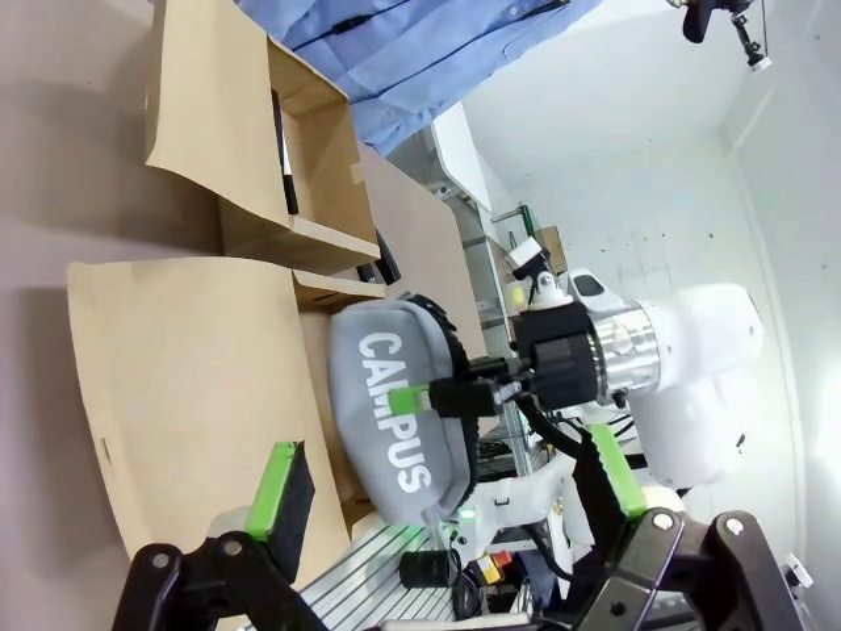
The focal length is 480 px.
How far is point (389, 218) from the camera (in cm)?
84.7
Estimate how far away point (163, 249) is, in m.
0.367
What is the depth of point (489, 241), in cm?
209.6
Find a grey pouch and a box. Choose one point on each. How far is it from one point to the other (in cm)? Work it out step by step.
Grey pouch: at (413, 460), depth ≈ 41.3 cm
Box: at (217, 69), depth ≈ 30.6 cm
Gap across the image ≈ 35.0 cm
Depth gap = 41.3 − 30.6 = 10.7 cm
Distance = √(gap across the image² + depth gap²) = √(35.0² + 10.7²) = 36.6 cm
